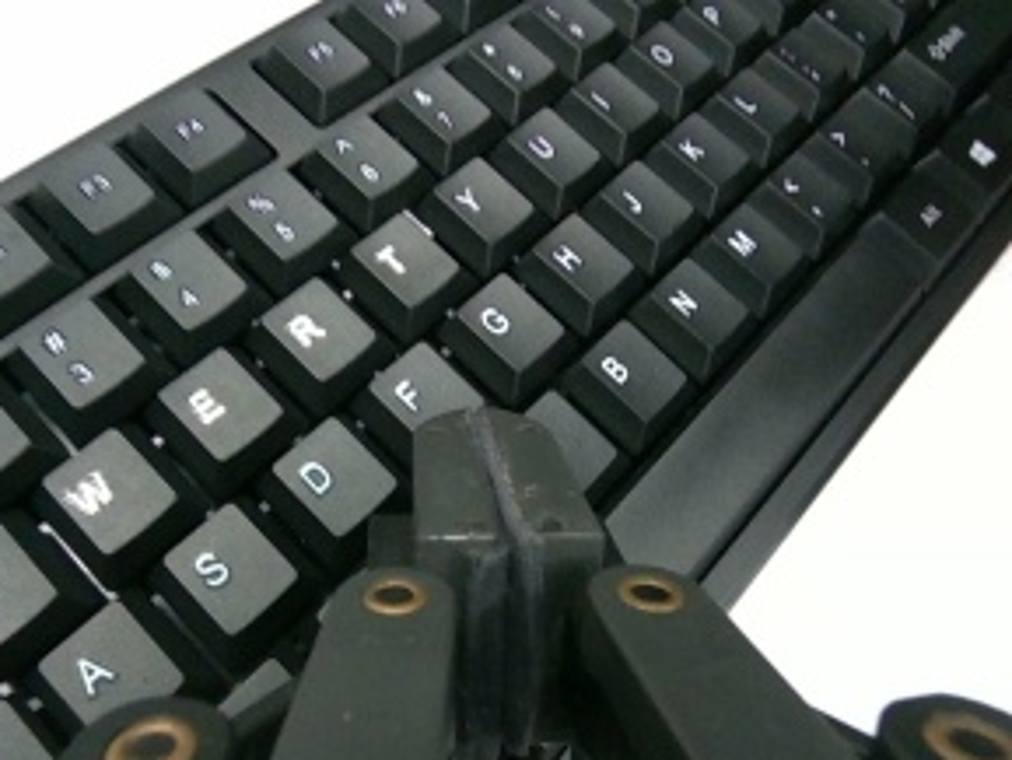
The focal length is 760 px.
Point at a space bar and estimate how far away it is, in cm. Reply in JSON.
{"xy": [695, 499], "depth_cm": 11.7}
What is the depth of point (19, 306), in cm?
11.1
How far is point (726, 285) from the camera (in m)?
0.131
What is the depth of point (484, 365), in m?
0.120
